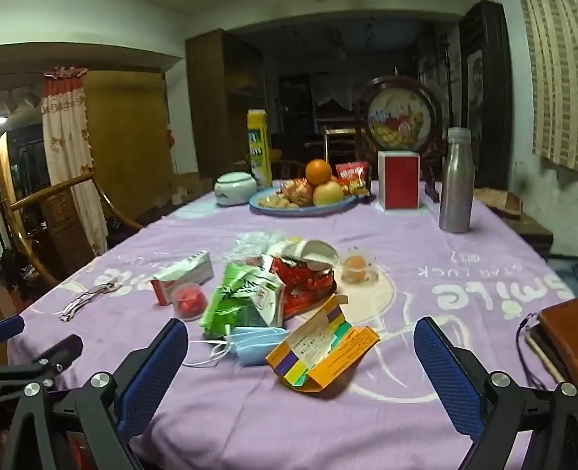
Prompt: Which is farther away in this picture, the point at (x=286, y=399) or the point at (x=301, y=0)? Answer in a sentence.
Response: Comparing how far the point at (x=286, y=399) and the point at (x=301, y=0) are from the camera, the farther is the point at (x=301, y=0).

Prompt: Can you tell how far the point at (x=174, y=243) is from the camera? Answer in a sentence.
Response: From where the picture was taken, the point at (x=174, y=243) is about 65 centimeters away.

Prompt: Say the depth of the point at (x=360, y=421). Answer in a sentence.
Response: The point at (x=360, y=421) appears at a camera distance of 20 centimeters.

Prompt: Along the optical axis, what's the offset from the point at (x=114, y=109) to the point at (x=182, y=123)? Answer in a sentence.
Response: The depth gap between the point at (x=114, y=109) and the farther point at (x=182, y=123) is 65 centimeters.

